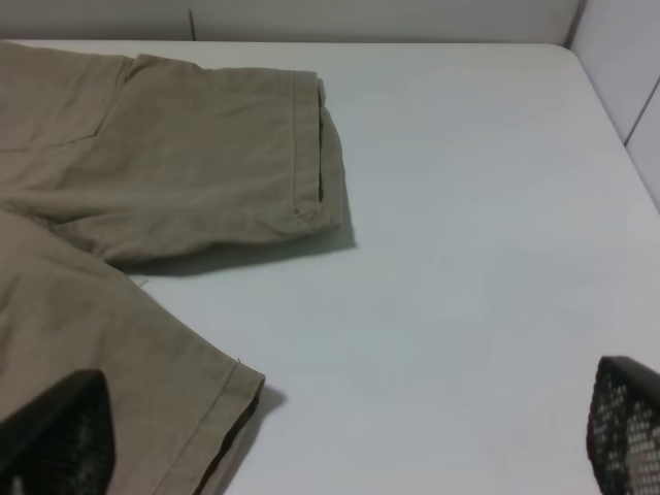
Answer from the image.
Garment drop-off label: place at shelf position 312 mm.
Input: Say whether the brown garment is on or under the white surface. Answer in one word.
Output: On
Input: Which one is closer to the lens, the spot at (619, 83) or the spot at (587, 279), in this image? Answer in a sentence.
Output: The spot at (587, 279) is closest.
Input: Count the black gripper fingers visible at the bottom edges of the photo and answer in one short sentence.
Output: There are two black gripper fingers visible.
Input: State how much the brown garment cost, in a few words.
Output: Can't tell from the photo.
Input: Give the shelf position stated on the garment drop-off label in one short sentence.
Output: The shelf position is 312 mm.
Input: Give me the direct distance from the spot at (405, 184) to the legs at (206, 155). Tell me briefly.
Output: 17.4 cm or so.
